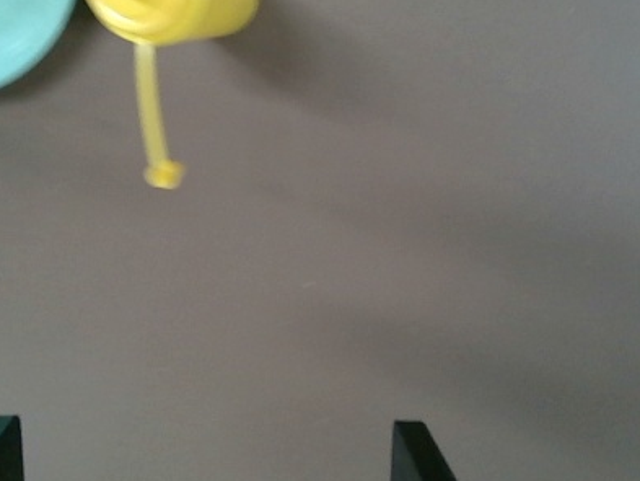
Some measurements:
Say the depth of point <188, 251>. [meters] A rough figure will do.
The camera is 0.42 meters from point <188, 251>.
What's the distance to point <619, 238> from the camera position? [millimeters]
It's about 397 millimeters away.
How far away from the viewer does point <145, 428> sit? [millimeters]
Roughly 473 millimeters from the viewpoint.
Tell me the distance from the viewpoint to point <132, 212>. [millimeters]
Depth: 414 millimeters.
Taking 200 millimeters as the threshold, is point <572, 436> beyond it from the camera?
yep
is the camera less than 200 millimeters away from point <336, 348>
nope
